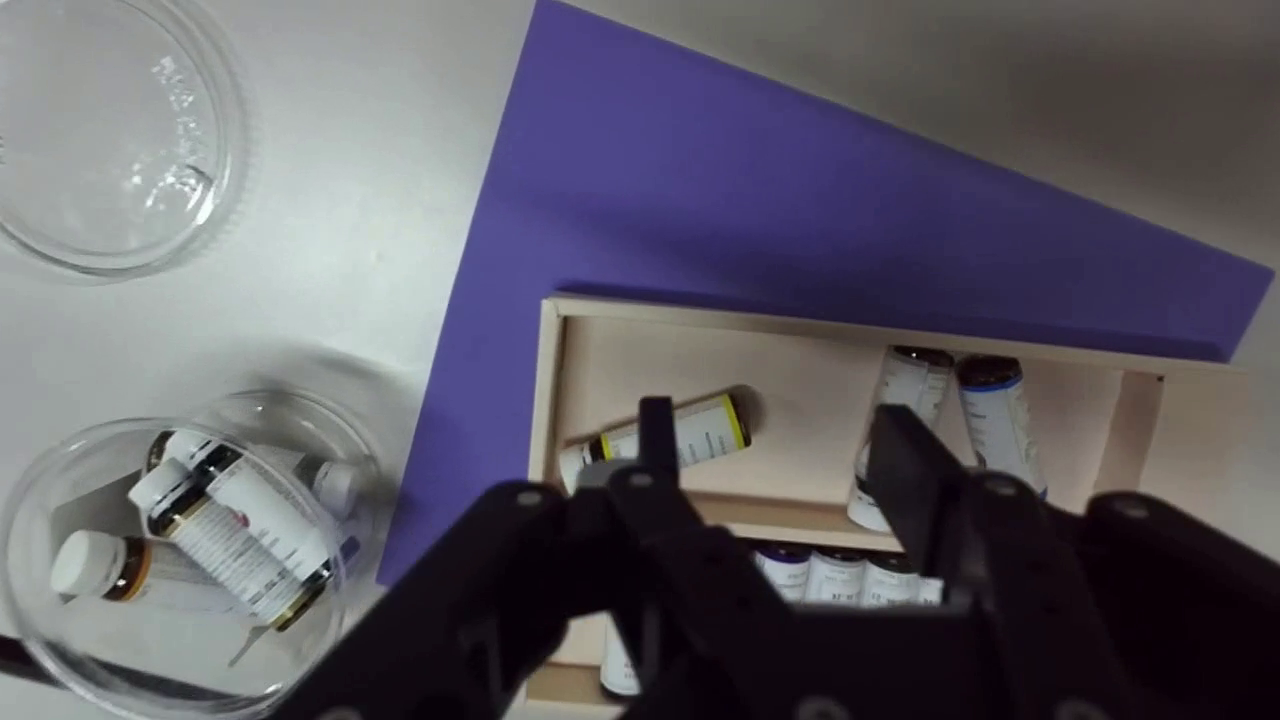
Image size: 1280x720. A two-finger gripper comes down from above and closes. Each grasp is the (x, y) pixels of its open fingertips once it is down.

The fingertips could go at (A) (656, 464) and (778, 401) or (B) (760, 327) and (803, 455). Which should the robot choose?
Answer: A

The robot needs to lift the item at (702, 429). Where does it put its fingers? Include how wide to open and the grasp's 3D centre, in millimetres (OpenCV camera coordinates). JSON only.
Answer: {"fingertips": [[659, 440], [762, 402]], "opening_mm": 47, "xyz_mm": [29, 25, 316]}

